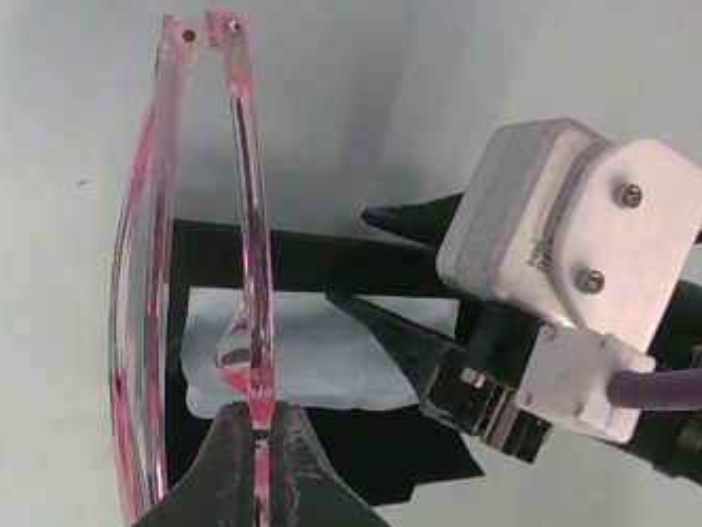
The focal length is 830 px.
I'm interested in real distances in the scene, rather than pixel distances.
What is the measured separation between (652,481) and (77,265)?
0.389m

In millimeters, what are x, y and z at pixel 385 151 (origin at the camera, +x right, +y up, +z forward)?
(14, 46, 352)

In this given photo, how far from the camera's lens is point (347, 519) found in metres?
0.090

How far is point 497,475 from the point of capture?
0.433m

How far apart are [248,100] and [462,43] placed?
0.108 meters

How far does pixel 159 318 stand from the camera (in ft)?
0.983

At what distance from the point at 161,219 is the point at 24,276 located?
0.054 meters

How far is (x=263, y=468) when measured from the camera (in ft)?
0.356

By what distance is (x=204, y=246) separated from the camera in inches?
11.52

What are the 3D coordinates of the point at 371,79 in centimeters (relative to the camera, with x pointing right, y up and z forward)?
(0.7, 7.4, 34.1)

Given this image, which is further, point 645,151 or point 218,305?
point 218,305

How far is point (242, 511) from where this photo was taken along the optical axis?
0.093 meters

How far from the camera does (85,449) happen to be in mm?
295

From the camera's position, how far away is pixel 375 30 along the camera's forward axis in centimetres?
33.8

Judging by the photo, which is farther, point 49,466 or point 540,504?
point 540,504

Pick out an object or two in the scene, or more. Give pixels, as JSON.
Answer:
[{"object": "sunglasses", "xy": [246, 219]}]

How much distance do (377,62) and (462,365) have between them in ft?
0.505
